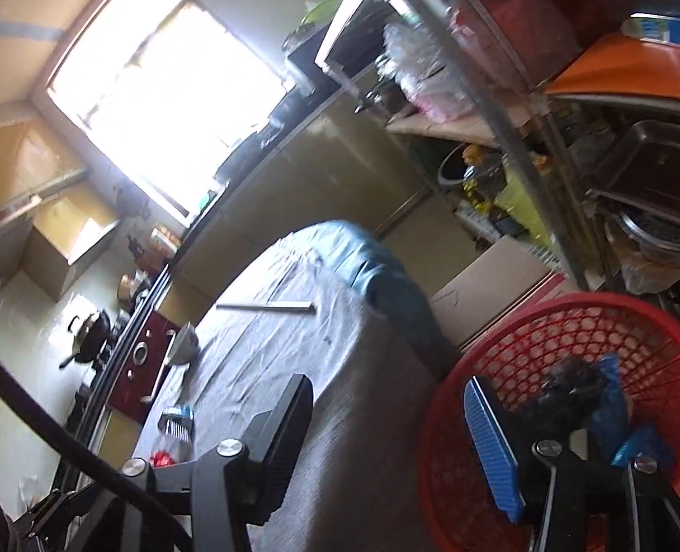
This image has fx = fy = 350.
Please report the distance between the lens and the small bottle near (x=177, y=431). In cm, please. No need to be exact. 49 centimetres
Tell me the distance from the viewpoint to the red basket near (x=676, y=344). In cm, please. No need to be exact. 15 centimetres
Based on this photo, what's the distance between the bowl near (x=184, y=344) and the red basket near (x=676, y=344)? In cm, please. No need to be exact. 84 centimetres
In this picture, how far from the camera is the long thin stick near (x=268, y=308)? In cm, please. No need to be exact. 58 centimetres
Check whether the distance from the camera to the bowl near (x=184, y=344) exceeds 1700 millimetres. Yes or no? no
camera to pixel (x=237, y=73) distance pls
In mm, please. 1871 millimetres
